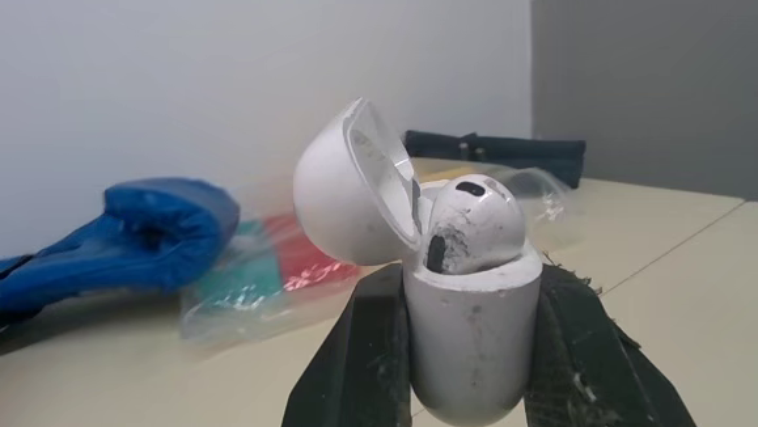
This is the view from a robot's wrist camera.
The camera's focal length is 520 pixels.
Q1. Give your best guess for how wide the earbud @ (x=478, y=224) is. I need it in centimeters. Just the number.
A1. 1.4

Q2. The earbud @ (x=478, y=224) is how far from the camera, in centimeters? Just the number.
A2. 7.2

